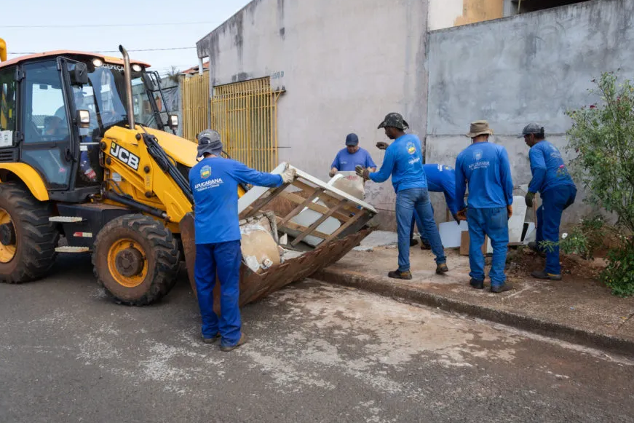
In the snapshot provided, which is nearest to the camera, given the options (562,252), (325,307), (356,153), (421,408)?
(421,408)

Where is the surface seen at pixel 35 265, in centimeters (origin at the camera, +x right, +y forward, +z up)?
(-322, 600, -62)

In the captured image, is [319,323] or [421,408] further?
[319,323]

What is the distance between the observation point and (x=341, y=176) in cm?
605

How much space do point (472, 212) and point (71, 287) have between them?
457cm

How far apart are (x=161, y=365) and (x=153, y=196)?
2.21m

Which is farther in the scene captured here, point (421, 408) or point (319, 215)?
point (319, 215)

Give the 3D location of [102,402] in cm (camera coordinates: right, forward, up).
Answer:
(-139, 346, -124)

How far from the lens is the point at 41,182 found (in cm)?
611

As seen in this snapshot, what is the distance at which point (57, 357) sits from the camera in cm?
416

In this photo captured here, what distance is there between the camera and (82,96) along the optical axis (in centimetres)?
601

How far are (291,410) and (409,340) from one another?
1.47 metres

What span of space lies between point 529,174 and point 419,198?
78.0 inches

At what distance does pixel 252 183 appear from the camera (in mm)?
4412

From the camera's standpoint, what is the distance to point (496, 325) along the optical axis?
191 inches

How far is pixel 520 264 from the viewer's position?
6570 millimetres

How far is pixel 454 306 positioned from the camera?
5245 mm

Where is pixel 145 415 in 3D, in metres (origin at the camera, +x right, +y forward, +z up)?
(-1.06, 3.30, -1.26)

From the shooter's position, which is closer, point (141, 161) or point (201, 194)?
point (201, 194)

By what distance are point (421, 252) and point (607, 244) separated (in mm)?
2284

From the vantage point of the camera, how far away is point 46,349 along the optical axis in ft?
14.1

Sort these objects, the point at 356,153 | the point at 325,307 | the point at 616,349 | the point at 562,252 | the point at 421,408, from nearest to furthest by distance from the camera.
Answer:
the point at 421,408 < the point at 616,349 < the point at 325,307 < the point at 562,252 < the point at 356,153

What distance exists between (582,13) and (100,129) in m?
6.00
